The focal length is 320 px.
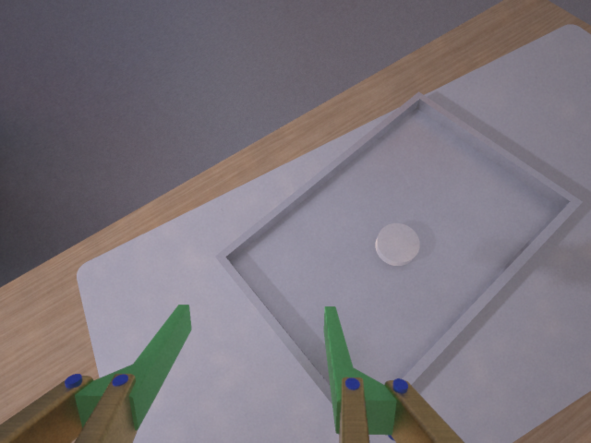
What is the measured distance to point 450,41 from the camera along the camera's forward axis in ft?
1.25

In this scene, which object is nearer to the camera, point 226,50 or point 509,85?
point 509,85

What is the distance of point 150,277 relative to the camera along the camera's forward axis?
29.7cm

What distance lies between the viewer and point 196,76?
1.36 m

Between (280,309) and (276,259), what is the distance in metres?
0.04

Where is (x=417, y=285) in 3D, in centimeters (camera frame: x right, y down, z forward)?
(10.3, 5.4, 26.9)

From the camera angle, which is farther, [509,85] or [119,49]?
[119,49]

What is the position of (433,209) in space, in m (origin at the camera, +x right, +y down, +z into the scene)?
(0.127, -0.012, 0.295)

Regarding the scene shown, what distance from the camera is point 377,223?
294 mm

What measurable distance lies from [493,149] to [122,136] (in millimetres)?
1324

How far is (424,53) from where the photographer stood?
14.83 inches

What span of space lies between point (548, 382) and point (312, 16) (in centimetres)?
159.7

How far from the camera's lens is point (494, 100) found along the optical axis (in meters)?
0.34

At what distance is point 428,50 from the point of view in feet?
1.24

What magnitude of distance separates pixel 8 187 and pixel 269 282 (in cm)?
142.4

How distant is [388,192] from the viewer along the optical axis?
306mm

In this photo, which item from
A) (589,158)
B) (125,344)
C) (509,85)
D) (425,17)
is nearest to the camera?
(125,344)
